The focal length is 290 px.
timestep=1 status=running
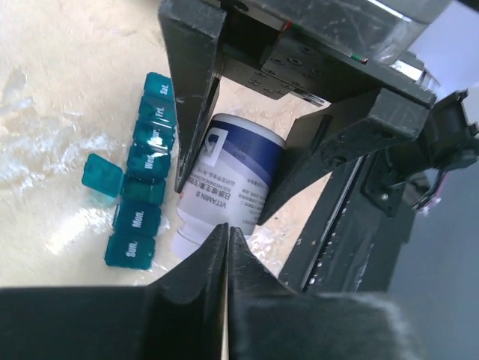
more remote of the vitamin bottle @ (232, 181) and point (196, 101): the vitamin bottle @ (232, 181)
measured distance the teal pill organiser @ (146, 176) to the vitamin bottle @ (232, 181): 5.9 in
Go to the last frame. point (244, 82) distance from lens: 6.8 in
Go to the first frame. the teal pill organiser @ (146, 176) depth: 11.0 in
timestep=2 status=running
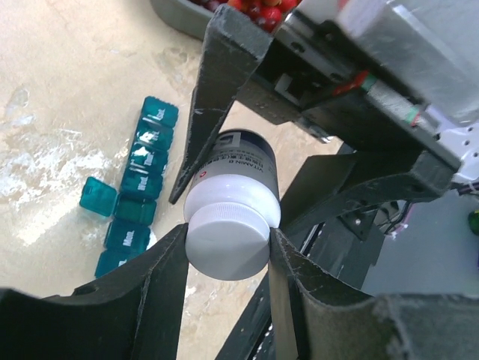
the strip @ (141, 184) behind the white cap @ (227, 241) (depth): 6.8 in
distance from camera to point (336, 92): 4.9 in
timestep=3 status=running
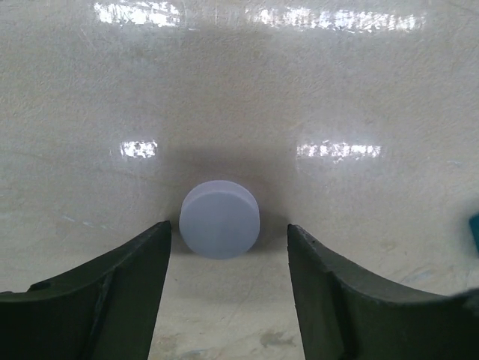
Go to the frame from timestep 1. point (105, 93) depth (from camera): 12.0 in
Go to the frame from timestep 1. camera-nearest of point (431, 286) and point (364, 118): point (364, 118)
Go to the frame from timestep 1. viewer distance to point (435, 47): 23.4 in
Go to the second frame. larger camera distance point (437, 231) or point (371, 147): point (437, 231)
